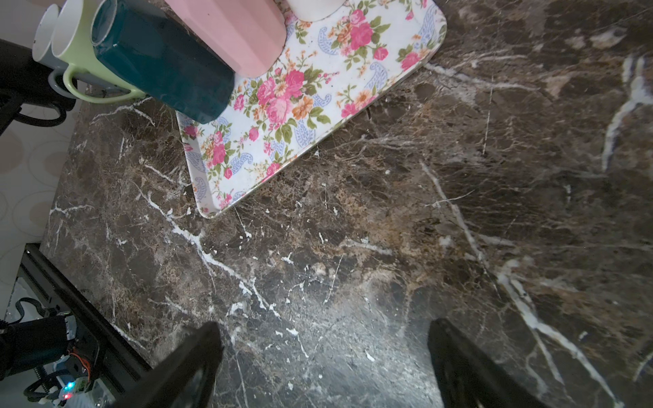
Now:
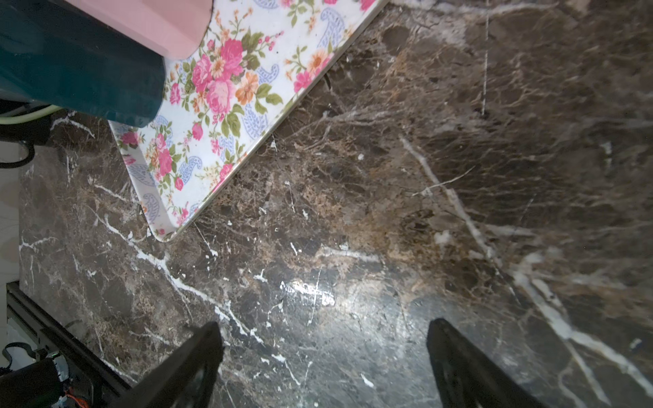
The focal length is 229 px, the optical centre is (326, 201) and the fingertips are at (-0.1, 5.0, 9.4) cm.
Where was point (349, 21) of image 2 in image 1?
[391, 74]
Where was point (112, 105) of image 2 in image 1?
[183, 99]
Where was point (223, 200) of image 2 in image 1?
[265, 192]
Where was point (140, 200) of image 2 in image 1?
[192, 181]
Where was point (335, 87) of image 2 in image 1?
[374, 118]
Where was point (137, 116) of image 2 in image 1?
[202, 113]
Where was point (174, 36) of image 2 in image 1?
[250, 59]
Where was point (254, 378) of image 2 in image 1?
[265, 349]
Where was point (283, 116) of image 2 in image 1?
[330, 133]
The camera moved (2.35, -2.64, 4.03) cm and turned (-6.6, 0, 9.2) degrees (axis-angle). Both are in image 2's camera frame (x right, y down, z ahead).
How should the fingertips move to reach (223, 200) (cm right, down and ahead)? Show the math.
Match in image 1: (265, 192)
Lens distortion: small
With the camera's turn undone = (265, 192) rotated by (6.6, 0, -9.2) degrees = (262, 175)
Shift in x = 262 - 223 = 39 px
Pixels from centre = 262 - 326 = -64 px
Depth = (focal length * move right - pixels from centre * move ahead) / shift = (229 * 2.35 - (-64) * 4.03) / 39 = (538.15 - (-257.92)) / 39 = 796.07 / 39 = 20.4 cm
Right of the camera = (x - centre x) * depth / focal length = (223 - 326) * 20.4 / 229 = -9.2 cm
Down from the camera = (y - centre y) * depth / focal length = (200 - 201) * 20.4 / 229 = -0.1 cm
Offset = (right, down, depth) - fingertips = (-9.2, -0.1, 20.4) - (-0.1, 5.0, 9.4) = (-9.1, -5.1, 11.0) cm
Would closing now pinch that exact spot? no
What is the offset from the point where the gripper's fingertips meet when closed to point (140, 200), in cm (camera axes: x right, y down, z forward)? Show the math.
Match in image 1: (192, 181)
Lens distortion: small
With the camera's turn undone = (192, 181) rotated by (6.6, 0, -9.2) degrees = (187, 176)
Shift in x = 187 - 140 = 47 px
Pixels from centre = 187 - 326 = -139 px
Depth = (focal length * move right - pixels from centre * move ahead) / shift = (229 * 2.35 - (-139) * 4.03) / 47 = (538.15 - (-560.17)) / 47 = 1098.32 / 47 = 23.4 cm
Right of the camera = (x - centre x) * depth / focal length = (140 - 326) * 23.4 / 229 = -19.0 cm
Down from the camera = (y - centre y) * depth / focal length = (200 - 201) * 23.4 / 229 = -0.1 cm
Offset = (right, down, depth) - fingertips = (-19.0, -0.1, 23.4) - (-0.1, 5.0, 9.4) = (-18.9, -5.1, 14.0) cm
Would closing now pinch that exact spot? no
